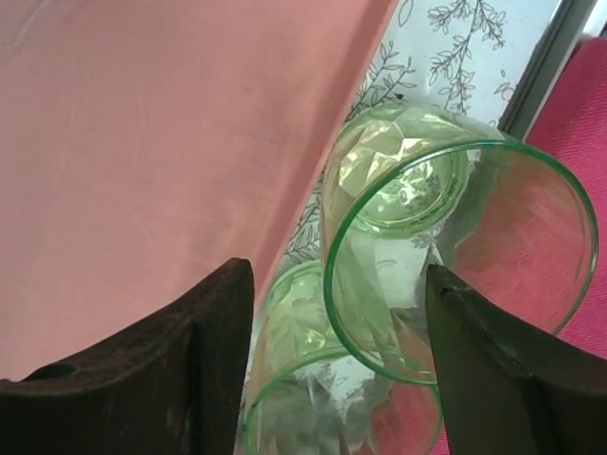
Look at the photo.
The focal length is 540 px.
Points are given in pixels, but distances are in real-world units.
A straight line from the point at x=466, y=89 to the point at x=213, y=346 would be 166 mm long.
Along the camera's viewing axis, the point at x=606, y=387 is 62 mm out.
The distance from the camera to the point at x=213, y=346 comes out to 106 mm.
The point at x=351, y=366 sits 282 mm from the camera.
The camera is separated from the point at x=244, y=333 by 140 mm.
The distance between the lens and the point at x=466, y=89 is 222 mm.
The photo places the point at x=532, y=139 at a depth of 217 mm.
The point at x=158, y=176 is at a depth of 225 mm.
